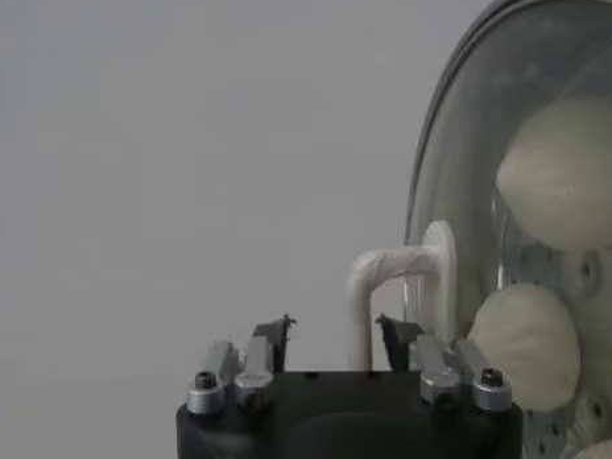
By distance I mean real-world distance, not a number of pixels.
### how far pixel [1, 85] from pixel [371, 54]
42 cm

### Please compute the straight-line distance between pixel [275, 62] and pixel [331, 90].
7 cm

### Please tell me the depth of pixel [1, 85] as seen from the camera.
49 cm

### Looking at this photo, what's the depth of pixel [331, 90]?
51 cm

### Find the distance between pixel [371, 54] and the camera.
51 cm

